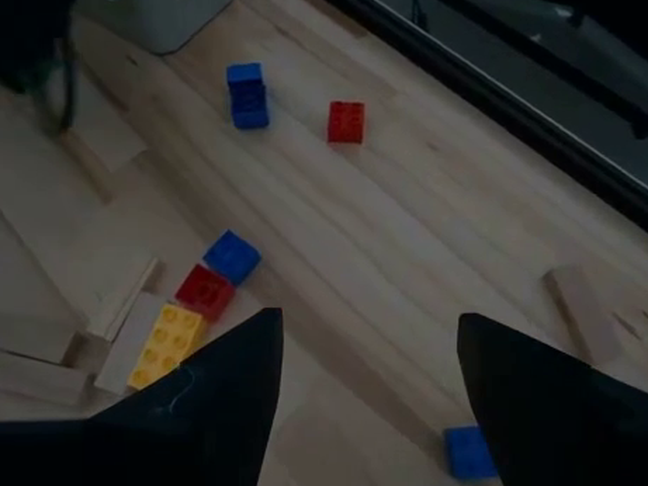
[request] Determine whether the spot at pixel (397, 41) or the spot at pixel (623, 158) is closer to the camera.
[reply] The spot at pixel (397, 41).
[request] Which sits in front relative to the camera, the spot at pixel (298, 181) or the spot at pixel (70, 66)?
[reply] The spot at pixel (298, 181).
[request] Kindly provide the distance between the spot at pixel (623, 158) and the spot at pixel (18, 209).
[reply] 1.578 metres.
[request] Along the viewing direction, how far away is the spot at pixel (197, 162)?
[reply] 0.422 metres.
